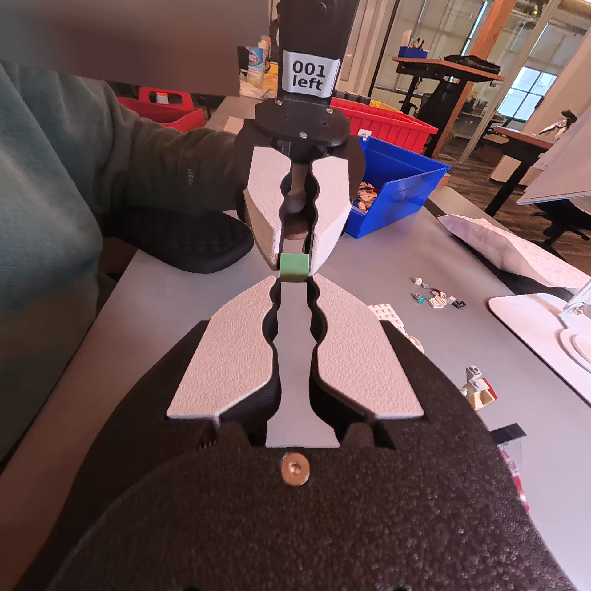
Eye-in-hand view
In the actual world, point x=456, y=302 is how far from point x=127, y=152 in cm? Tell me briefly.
About 47.7 centimeters, straight-line.
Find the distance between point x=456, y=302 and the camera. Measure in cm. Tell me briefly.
About 34.5 centimeters.
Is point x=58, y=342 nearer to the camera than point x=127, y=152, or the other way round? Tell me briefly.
Looks like point x=58, y=342.
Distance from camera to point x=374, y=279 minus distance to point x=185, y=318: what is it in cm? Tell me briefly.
10.8 centimeters more distance.
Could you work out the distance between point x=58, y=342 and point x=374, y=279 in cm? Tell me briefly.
Just about 34.4 centimeters.
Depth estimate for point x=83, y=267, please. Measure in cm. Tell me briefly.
Maybe 22.8 centimeters.
